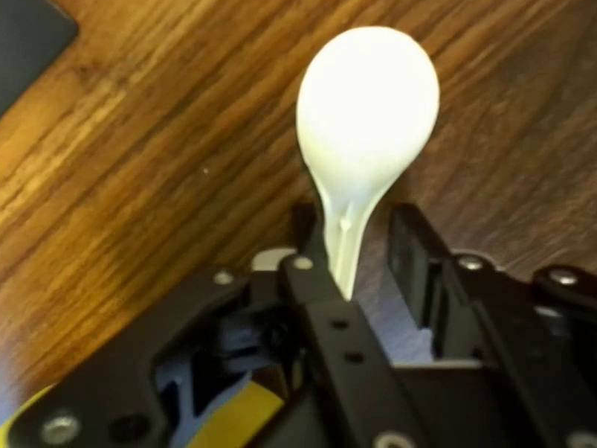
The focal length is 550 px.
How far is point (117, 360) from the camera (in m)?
0.094
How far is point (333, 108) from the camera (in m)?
0.142
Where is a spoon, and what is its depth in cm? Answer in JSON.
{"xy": [368, 106], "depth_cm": 14.1}
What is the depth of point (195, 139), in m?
0.155
